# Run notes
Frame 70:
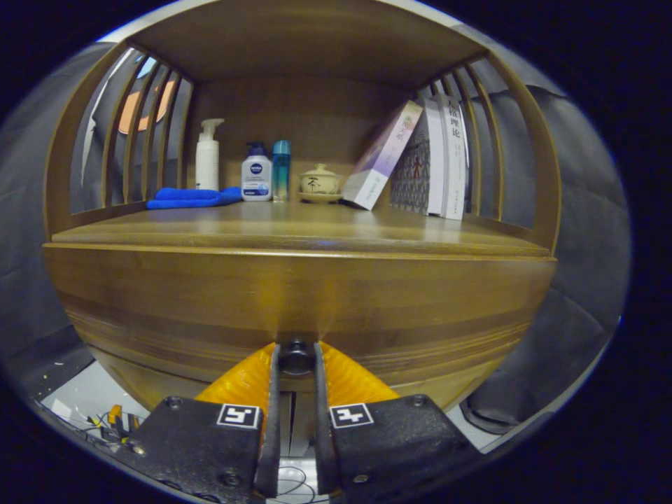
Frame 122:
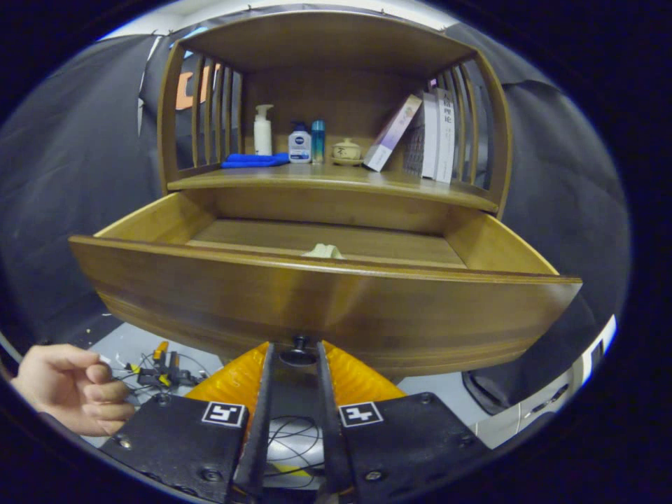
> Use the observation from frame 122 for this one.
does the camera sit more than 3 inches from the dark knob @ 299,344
yes
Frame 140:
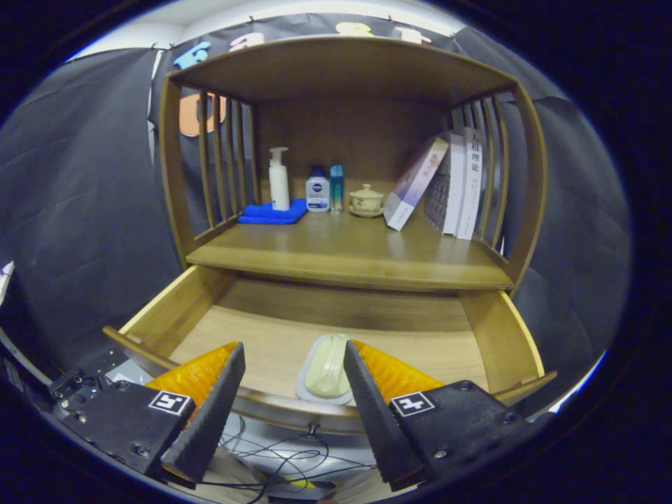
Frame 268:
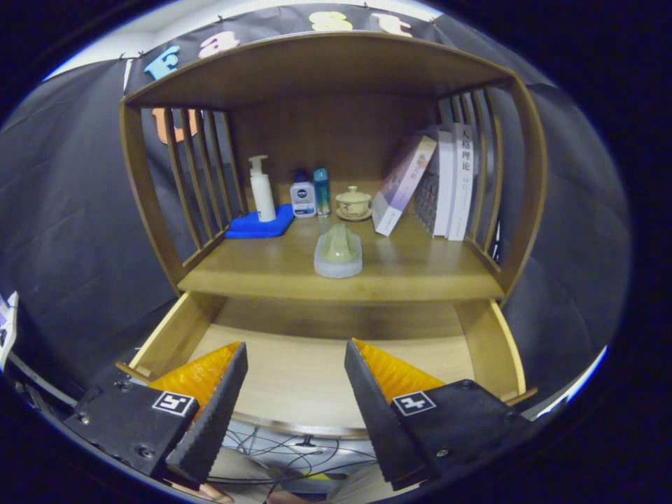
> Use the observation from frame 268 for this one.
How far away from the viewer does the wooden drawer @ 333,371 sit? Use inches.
12.0 inches
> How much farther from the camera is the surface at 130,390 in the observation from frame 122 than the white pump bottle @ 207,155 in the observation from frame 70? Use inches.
3.7 inches
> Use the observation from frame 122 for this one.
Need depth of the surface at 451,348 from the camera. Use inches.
5.8 inches
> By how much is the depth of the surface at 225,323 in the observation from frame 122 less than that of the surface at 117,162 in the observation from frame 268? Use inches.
17.1 inches
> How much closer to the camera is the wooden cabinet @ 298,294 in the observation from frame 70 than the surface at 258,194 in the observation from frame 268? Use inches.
14.3 inches
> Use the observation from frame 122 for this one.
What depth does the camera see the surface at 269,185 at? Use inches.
11.2 inches
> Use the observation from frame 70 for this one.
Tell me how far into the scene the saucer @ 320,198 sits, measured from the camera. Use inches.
15.3 inches
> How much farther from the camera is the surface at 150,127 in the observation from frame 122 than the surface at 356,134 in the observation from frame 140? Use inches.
5.8 inches
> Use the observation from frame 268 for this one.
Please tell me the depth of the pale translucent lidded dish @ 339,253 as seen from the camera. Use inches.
12.8 inches
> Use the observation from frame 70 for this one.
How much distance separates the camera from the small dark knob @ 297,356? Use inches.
4.6 inches
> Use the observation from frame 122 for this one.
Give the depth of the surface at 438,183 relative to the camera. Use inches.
16.0 inches
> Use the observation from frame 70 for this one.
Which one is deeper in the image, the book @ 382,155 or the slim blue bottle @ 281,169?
the slim blue bottle
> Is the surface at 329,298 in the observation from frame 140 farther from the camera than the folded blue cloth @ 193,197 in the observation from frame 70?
yes
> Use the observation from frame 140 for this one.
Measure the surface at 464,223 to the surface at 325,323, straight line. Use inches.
13.8 inches
